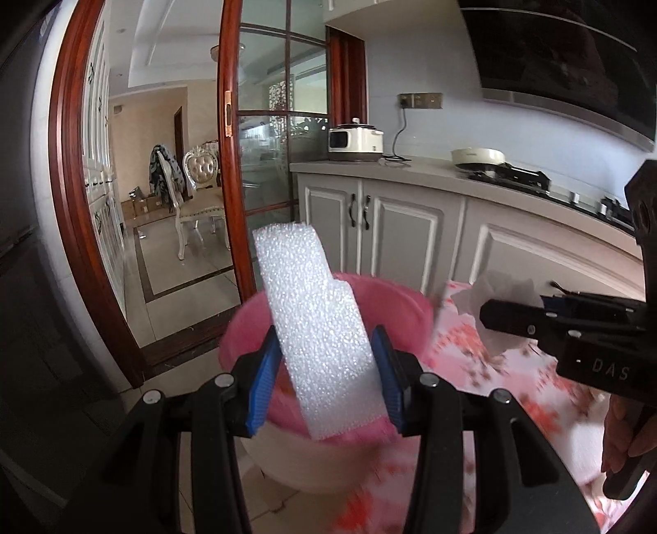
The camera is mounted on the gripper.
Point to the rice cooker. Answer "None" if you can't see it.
(355, 142)
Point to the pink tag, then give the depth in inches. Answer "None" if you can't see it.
None
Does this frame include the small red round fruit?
No
